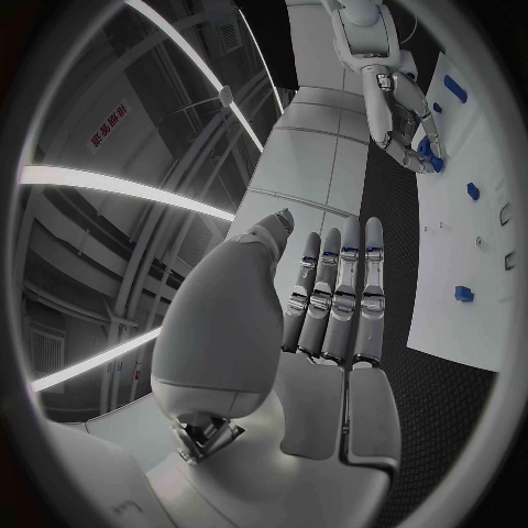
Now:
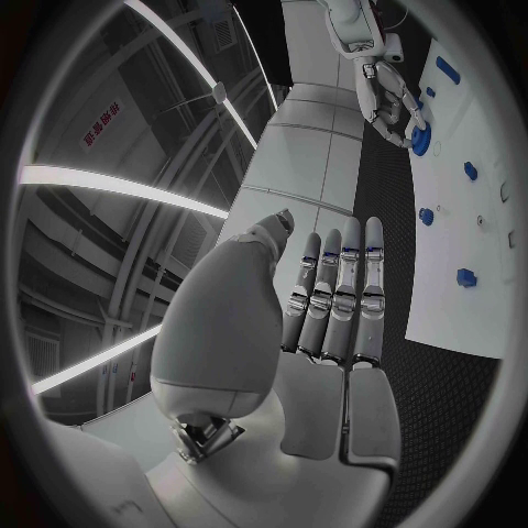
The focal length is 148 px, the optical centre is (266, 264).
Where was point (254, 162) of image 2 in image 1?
[261, 165]
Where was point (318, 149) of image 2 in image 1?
[324, 152]
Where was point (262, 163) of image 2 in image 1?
[268, 166]
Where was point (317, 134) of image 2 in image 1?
[323, 138]
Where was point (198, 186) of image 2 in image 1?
[204, 188]
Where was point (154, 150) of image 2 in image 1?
[161, 152]
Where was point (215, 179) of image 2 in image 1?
[221, 182]
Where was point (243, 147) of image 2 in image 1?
[249, 150]
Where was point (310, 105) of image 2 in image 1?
[316, 108]
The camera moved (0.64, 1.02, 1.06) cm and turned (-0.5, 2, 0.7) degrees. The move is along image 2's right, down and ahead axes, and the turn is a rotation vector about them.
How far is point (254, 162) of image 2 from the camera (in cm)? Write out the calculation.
Same point in image 1: (261, 165)
Lens distortion: too large to triangulate
Estimated depth ≈ 145.3 cm
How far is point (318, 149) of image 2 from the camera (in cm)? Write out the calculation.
Same point in image 1: (324, 152)
Lens distortion: too large to triangulate
Estimated depth ≈ 128.2 cm
